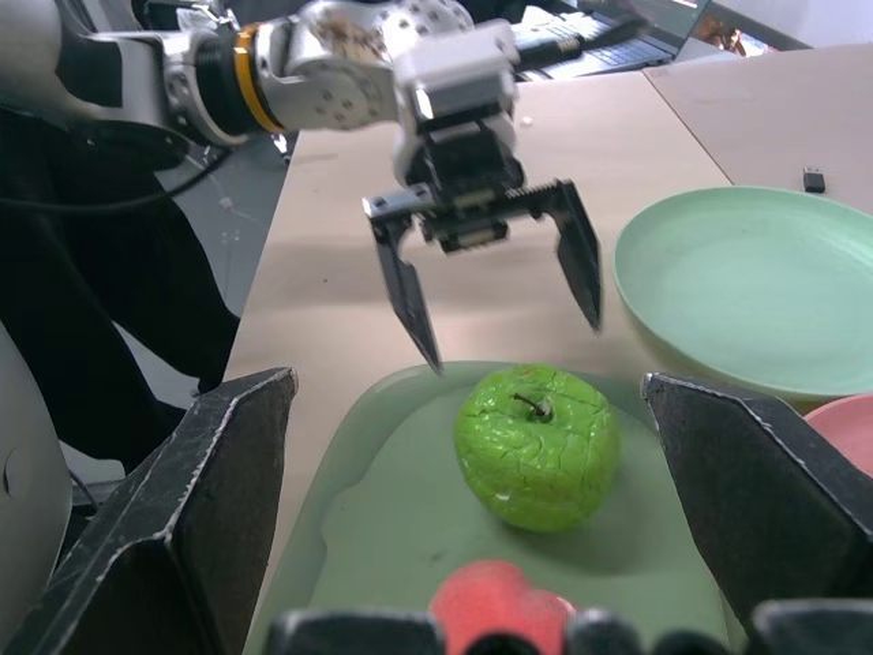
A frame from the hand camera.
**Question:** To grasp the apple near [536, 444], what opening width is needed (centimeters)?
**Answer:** 6.9 cm

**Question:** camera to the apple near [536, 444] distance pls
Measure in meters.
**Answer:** 0.222 m

